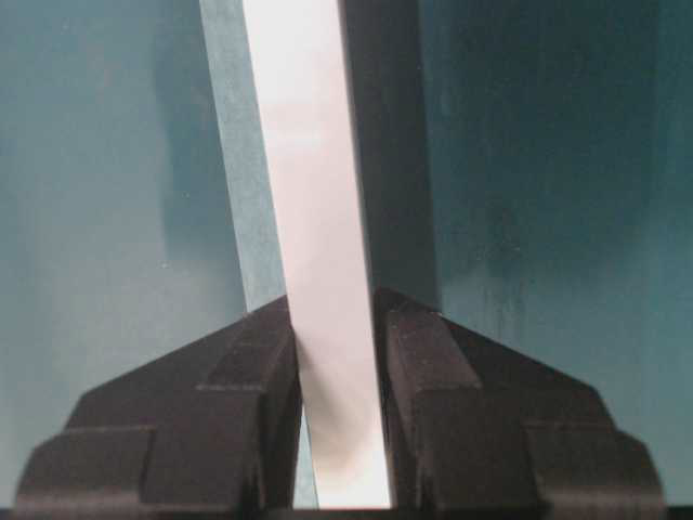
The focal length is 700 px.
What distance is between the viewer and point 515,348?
0.558 feet

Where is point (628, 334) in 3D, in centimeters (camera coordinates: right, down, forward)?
(6.8, 1.5, 16.8)

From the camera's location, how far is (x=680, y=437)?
0.584 feet

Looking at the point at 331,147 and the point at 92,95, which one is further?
the point at 92,95

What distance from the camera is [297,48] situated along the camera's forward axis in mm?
111

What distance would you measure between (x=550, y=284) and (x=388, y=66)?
0.063 m

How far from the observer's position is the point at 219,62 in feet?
0.479

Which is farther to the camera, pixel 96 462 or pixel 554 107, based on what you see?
pixel 554 107

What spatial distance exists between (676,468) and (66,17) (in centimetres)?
18.0

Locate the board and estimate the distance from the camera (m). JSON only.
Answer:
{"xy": [309, 163], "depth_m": 0.117}

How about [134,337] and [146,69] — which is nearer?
[146,69]

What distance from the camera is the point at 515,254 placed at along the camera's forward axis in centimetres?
16.1

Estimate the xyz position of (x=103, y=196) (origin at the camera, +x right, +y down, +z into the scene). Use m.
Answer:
(-0.054, -0.017, 0.158)

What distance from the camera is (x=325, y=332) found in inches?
4.99

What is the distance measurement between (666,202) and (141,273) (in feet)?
0.394

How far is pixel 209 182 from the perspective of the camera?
0.514ft

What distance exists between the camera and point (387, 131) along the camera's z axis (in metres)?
0.151

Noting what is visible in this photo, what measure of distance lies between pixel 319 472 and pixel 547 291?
0.068 meters
